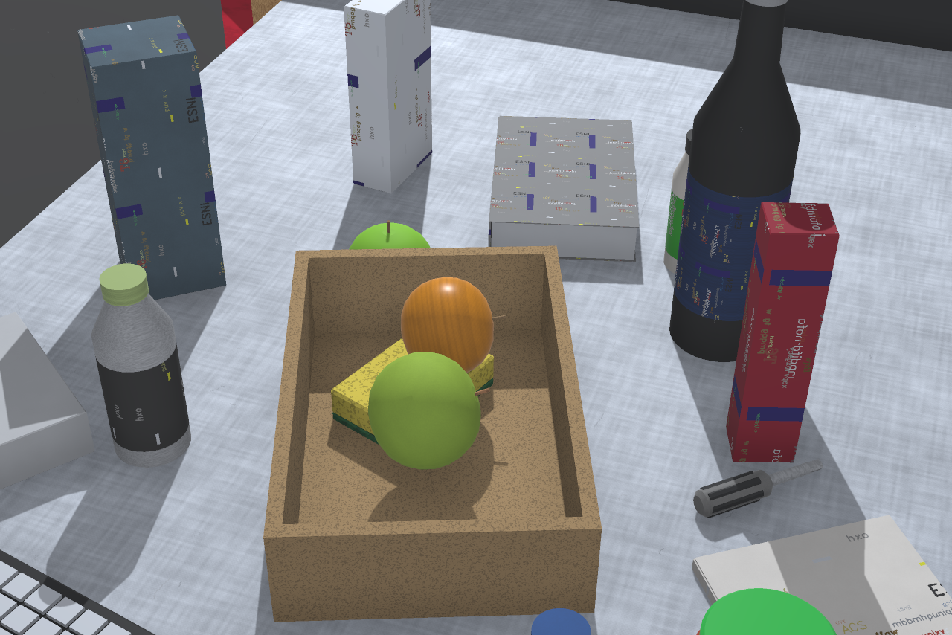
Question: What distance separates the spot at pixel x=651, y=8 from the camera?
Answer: The spot at pixel x=651, y=8 sits about 157.2 centimeters away.

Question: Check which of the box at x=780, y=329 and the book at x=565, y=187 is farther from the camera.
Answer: It would be the book.

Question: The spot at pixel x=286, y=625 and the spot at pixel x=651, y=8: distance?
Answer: Estimated: 96.9 centimeters.

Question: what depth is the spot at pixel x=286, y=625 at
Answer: Its depth is about 84.1 centimeters.

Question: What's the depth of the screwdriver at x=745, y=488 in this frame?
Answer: The camera is 91.5 centimeters from the screwdriver at x=745, y=488.

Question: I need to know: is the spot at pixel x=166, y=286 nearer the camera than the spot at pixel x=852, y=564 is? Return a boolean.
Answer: False

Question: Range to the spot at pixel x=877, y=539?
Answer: Depth: 88.9 centimeters.

